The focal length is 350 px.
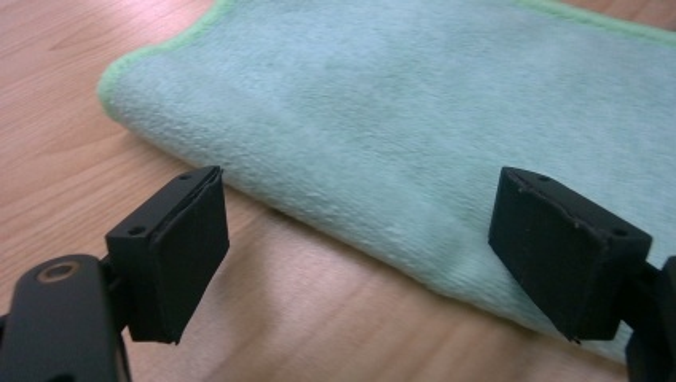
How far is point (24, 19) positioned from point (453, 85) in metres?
0.201

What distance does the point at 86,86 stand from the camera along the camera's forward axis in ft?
0.473

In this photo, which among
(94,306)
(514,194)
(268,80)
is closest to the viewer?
(94,306)

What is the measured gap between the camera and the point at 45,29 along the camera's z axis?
16.1 centimetres

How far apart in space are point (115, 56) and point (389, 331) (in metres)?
0.160

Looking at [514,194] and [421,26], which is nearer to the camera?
[514,194]

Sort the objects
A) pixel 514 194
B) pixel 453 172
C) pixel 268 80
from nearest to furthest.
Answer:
pixel 514 194
pixel 453 172
pixel 268 80

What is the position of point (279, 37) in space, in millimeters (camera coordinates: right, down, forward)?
(-24, -63, 141)

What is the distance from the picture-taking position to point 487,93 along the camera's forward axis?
12.4 cm

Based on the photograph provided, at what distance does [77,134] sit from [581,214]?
0.165m

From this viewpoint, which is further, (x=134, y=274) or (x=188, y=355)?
(x=188, y=355)

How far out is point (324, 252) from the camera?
0.109m

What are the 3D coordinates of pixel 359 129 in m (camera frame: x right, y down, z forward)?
(0.007, -0.020, 0.112)

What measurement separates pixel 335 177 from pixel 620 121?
10.6 centimetres

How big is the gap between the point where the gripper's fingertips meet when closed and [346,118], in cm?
2.7

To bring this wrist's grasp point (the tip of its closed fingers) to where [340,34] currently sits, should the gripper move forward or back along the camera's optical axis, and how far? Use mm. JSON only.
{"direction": "forward", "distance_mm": 27}

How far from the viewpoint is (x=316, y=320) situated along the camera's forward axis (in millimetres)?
100

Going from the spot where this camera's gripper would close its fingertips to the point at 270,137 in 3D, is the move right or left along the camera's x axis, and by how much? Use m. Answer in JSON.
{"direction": "left", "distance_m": 0.030}

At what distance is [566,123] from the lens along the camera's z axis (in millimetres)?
122

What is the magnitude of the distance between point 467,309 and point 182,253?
0.078m

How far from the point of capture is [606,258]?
6.1cm

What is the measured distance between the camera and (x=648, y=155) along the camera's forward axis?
0.107m

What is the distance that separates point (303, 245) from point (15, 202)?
0.340 feet

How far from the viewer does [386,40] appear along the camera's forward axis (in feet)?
0.444

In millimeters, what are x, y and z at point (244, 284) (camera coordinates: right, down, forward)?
(-28, 28, 105)

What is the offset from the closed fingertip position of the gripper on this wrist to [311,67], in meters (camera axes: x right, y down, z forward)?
(-0.020, -0.048, 0.017)
